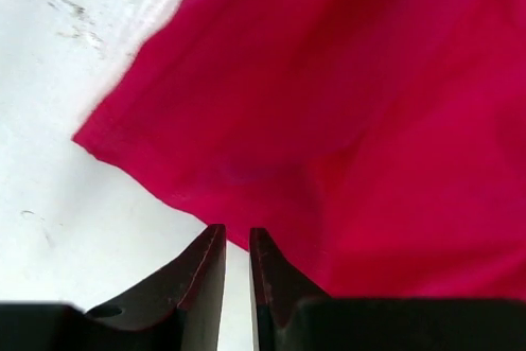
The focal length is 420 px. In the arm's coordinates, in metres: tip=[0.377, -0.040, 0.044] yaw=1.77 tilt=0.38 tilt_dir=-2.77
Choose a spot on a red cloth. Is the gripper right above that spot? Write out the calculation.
Red cloth: at (373, 93)
Spot straight below the gripper: (242, 201)
Error right in the picture: about 0.045 m
Error up in the picture: about 0.048 m
Picture right, in the arm's axes = (cos(yaw), sin(yaw)) = (cos(1.77), sin(1.77)) = (-0.198, 0.980)
Picture up, in the arm's axes = (-sin(yaw), cos(yaw)) = (-0.980, -0.198)
Move = error right * picture right + error up * picture up = 0.045 * (-0.198, 0.980) + 0.048 * (-0.980, -0.198) = (-0.056, 0.035) m
New position = tip + move = (0.377, -0.040) + (-0.056, 0.035) = (0.321, -0.005) m
Length of the move = sqrt((-0.056)^2 + 0.035^2) = 0.066 m
Lined up (within 0.02 m)? 0.066 >= 0.02, so no
